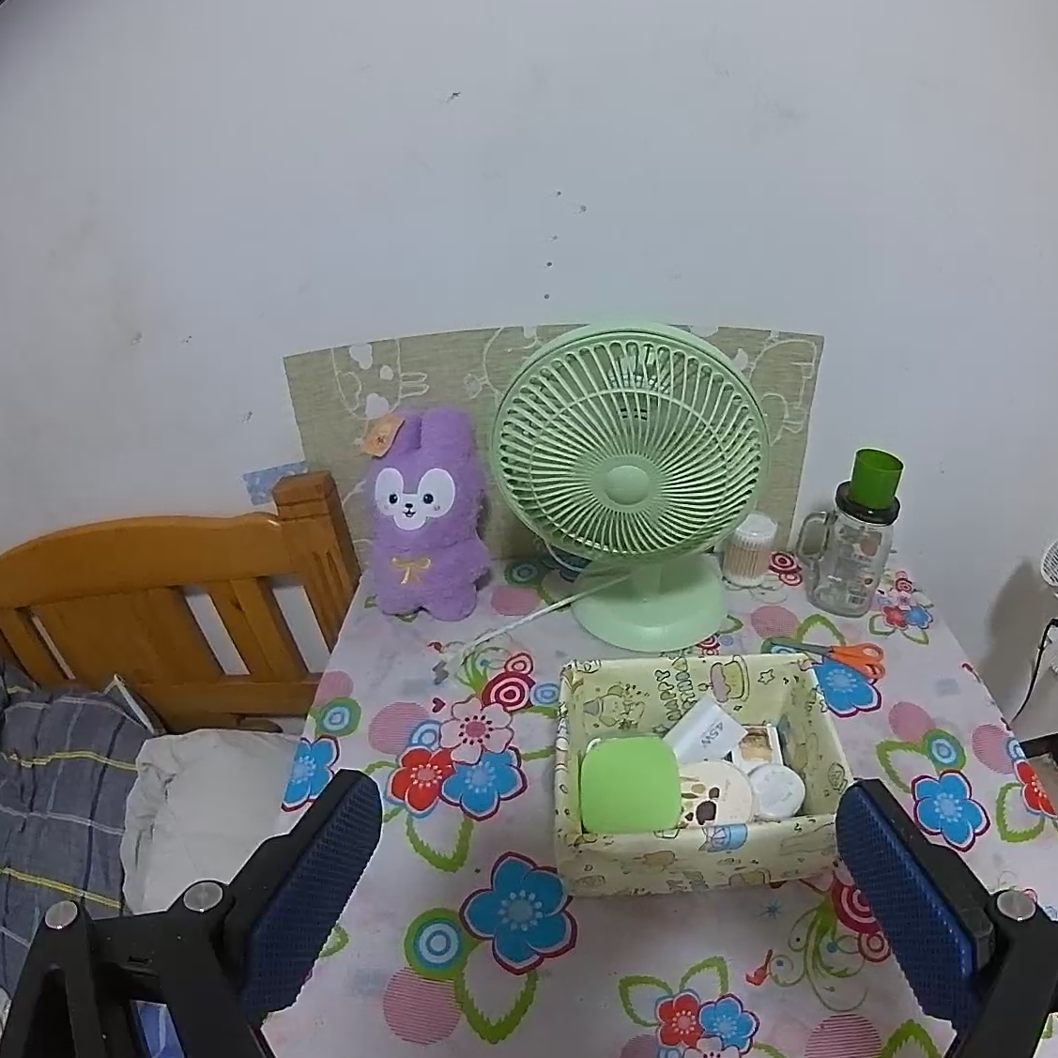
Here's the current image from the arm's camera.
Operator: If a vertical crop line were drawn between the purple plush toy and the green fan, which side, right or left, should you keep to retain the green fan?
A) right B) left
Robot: A)
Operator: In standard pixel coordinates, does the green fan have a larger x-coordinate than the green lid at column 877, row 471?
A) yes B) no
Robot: B)
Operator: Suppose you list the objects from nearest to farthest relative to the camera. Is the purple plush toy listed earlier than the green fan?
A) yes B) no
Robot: B)
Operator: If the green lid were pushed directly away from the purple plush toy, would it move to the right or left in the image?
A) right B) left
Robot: A)
